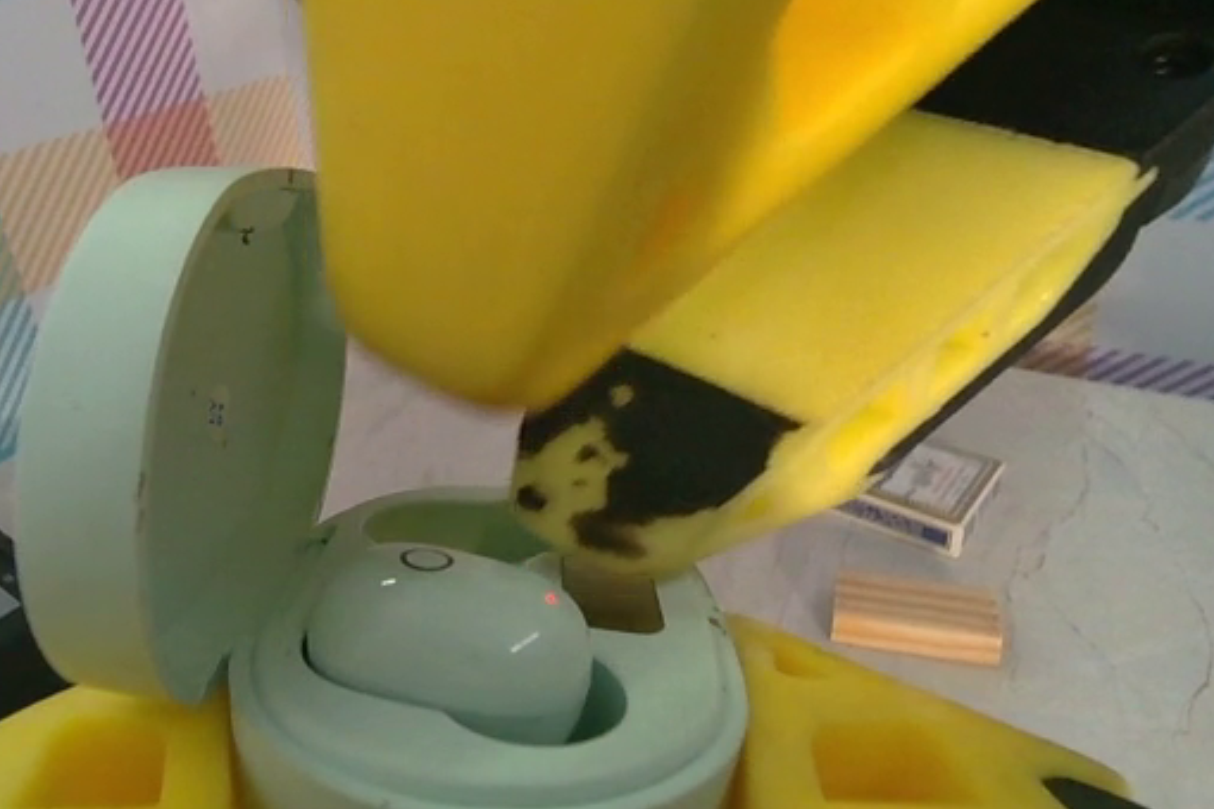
**With a horizontal ruler's zero at the left edge of the photo, which has the larger reading, the lid located at (x=215, y=448) or the wooden block located at (x=929, y=619)?**
The wooden block.

**If the gripper is at the image centre, which way, left or right, must it move in the image to reach the wooden block located at (x=929, y=619)?**
Right.

**Which side of the lid located at (x=215, y=448) do I nudge, left or right, so it ends up closer to the middle of the image?**
Left.

